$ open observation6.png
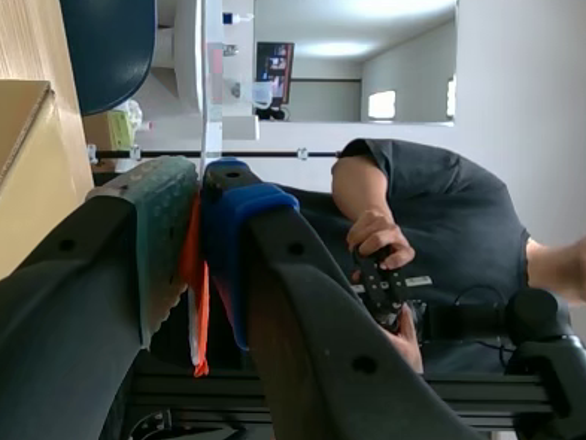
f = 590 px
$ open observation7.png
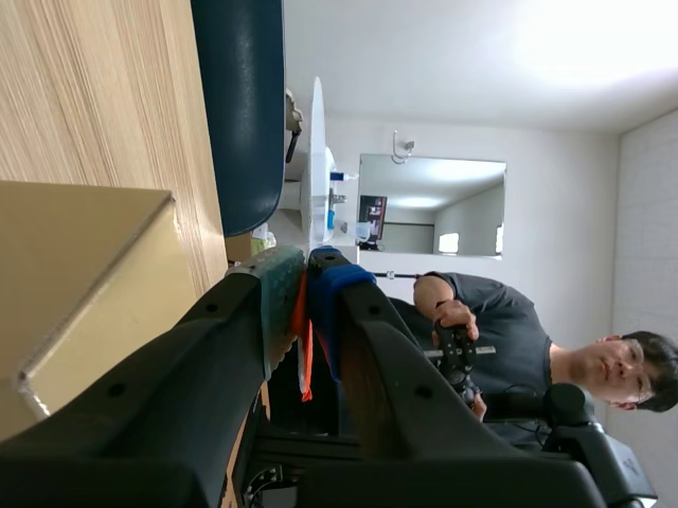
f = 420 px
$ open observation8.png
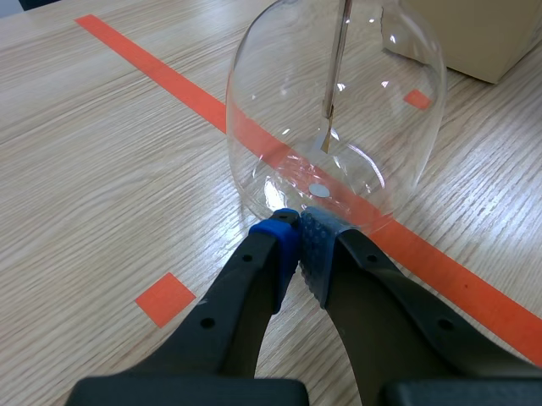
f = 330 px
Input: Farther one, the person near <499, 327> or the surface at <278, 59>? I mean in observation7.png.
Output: The person near <499, 327>.
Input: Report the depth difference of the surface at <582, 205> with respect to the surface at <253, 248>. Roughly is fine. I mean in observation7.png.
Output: 43 cm.
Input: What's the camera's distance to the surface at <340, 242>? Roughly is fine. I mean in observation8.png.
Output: 10 cm.
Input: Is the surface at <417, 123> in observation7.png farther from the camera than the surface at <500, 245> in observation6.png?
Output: Yes.
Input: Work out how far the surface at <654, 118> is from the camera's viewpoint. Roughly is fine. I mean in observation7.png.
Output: 219 cm.
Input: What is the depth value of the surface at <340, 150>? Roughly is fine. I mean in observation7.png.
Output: 256 cm.
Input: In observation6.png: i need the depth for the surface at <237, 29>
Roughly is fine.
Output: 245 cm.
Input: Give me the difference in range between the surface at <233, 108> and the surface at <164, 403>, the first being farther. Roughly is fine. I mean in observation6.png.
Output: 158 cm.
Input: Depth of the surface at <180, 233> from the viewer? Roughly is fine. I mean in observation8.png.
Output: 17 cm.
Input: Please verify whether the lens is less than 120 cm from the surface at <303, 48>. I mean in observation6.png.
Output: No.
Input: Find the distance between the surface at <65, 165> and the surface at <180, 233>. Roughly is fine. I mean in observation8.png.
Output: 10 cm.
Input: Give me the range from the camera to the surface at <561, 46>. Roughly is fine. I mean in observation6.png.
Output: 254 cm.
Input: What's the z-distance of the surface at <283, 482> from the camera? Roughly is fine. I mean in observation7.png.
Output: 81 cm.
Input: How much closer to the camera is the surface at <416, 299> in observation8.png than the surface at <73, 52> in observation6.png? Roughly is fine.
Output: 47 cm.
